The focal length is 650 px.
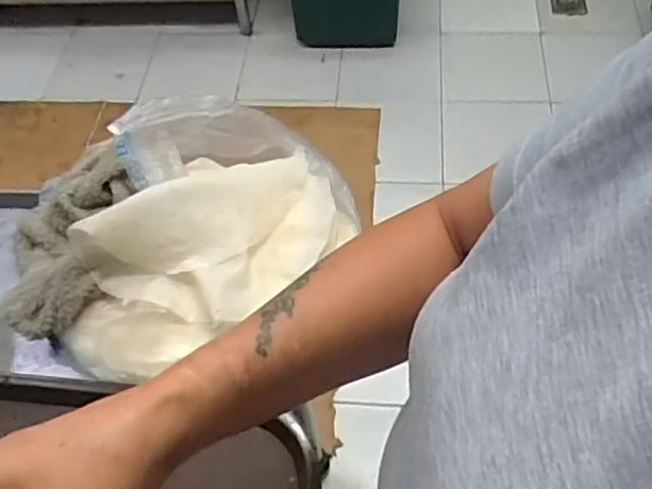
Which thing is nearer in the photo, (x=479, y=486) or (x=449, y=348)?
(x=479, y=486)

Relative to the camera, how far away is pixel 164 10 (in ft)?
7.340

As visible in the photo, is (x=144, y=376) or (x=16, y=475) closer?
(x=16, y=475)

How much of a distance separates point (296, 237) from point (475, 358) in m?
0.319

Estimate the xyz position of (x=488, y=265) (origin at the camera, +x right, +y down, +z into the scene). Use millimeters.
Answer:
(67, 9, 265)

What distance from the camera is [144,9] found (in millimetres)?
2240

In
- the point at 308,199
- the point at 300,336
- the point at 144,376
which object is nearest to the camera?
the point at 300,336

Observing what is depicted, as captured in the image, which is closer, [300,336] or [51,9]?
[300,336]

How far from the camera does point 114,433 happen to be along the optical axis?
283 mm

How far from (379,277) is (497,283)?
103 mm

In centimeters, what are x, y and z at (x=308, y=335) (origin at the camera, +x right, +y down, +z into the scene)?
(-0.9, 4.7, 33.4)

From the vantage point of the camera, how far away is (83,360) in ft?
1.742

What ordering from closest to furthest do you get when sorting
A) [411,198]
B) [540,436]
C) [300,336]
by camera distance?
[540,436] < [300,336] < [411,198]

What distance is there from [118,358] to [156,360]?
1.24 inches

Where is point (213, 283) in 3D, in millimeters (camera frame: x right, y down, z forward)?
(-93, 32, 531)

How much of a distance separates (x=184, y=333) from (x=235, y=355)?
0.213 m

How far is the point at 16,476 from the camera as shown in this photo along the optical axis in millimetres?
264

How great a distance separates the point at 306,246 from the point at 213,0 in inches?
73.78

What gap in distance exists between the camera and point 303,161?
1.964ft

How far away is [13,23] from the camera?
7.704 ft

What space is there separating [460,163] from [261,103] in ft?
2.041

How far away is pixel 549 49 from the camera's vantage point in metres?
2.214

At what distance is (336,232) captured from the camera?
0.577 m
